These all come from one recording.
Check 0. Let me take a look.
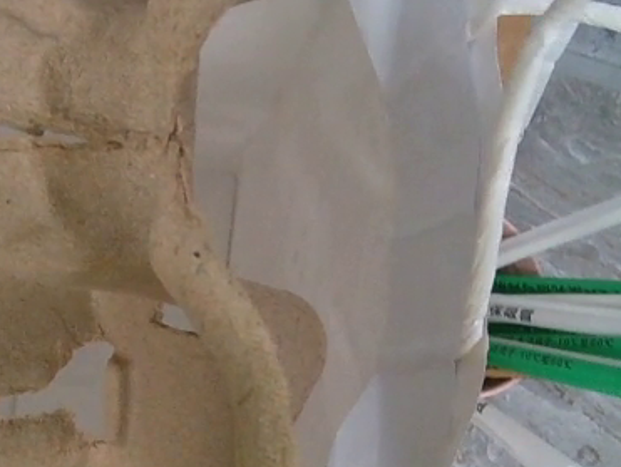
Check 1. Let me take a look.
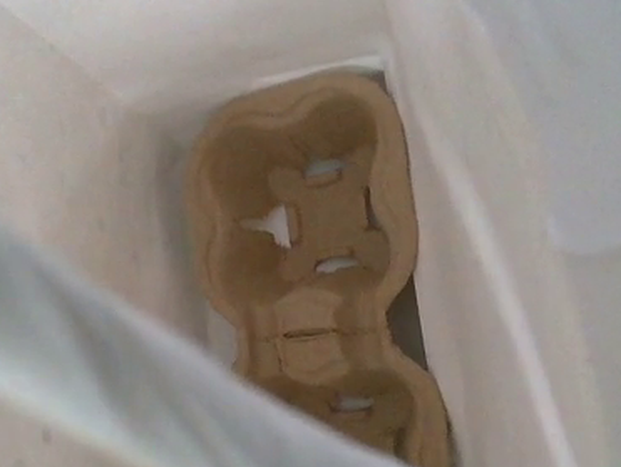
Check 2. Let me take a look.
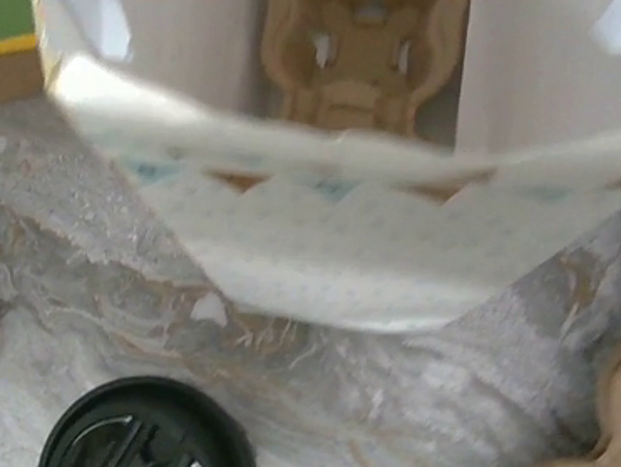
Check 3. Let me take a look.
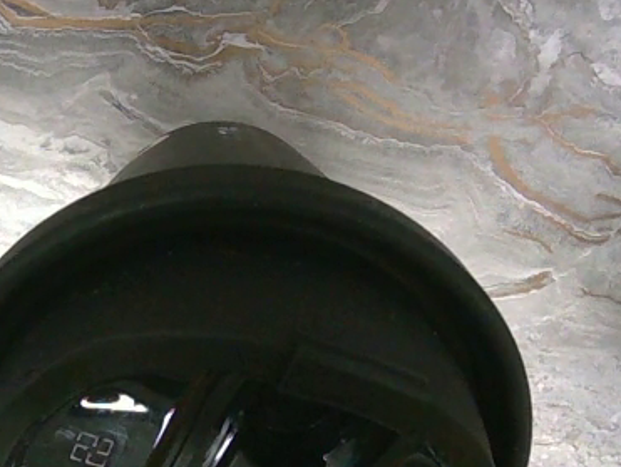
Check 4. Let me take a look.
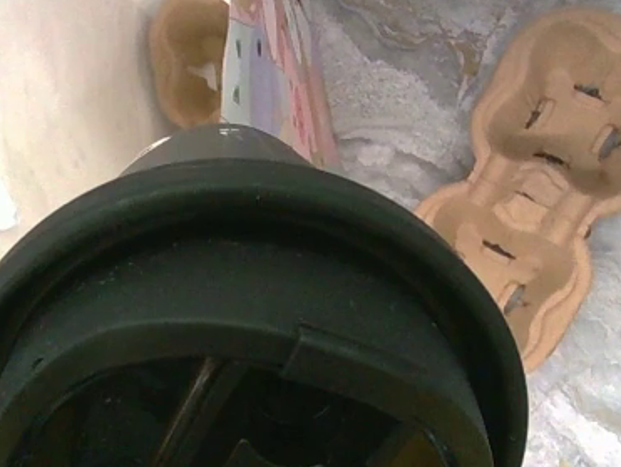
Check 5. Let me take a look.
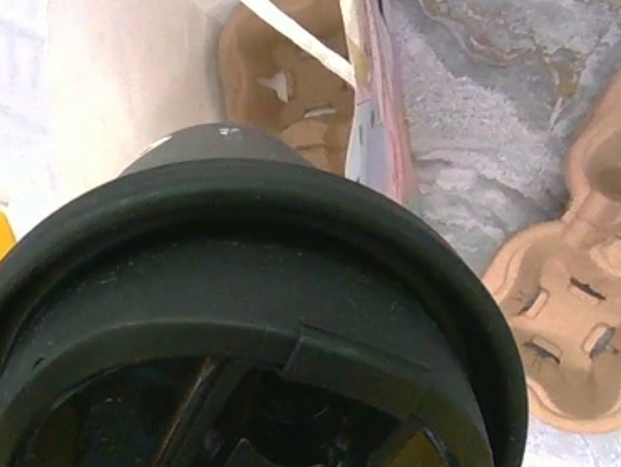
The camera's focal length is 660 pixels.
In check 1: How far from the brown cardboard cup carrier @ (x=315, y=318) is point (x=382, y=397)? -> Approx. 4.3 centimetres
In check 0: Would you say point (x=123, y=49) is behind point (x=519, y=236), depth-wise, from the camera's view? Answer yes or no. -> No
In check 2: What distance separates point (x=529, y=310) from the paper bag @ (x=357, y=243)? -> Approx. 20.5 centimetres
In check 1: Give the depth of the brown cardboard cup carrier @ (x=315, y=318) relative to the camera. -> Approx. 27.7 centimetres
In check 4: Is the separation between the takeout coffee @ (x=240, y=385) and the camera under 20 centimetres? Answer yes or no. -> Yes
